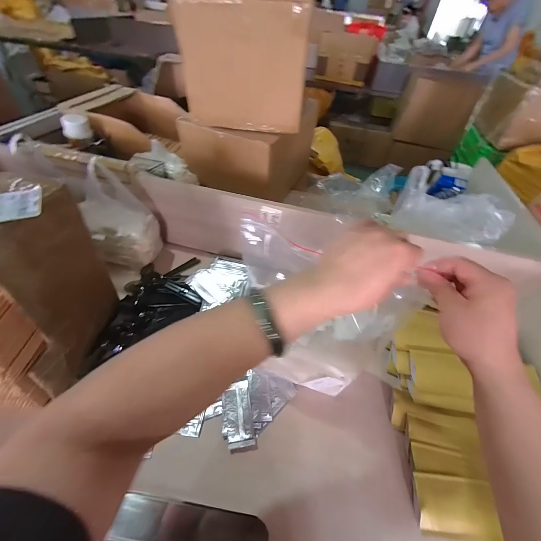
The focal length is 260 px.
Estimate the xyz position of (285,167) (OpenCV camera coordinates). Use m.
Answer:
(0.050, -0.352, 0.878)

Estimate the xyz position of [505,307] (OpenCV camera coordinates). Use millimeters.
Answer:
(216, 34, 235)

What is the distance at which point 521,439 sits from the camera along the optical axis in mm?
214

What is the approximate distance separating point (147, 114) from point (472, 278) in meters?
1.268

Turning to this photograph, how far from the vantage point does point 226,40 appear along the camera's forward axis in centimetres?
58.9

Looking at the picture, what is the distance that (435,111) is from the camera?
1.873 m

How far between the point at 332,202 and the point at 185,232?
0.558 m

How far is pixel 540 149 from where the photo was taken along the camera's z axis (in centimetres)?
116.1

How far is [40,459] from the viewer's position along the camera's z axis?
163 millimetres

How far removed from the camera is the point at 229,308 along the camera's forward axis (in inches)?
9.19

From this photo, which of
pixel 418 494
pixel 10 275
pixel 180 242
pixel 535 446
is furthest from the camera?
pixel 180 242

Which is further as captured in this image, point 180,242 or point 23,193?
point 180,242

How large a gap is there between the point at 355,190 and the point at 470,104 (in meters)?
1.391

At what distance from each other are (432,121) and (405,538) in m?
2.367

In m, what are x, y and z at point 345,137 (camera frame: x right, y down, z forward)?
(0.620, -1.097, 2.107)

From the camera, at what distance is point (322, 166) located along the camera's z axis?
1.673 metres

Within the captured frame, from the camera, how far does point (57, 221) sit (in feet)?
1.283

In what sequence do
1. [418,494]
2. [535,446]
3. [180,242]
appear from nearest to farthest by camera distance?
[535,446], [418,494], [180,242]

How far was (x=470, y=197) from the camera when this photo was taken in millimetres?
611

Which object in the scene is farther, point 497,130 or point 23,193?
point 497,130

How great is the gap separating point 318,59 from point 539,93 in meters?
1.608

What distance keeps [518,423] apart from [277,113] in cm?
75.3

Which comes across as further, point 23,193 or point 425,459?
point 425,459
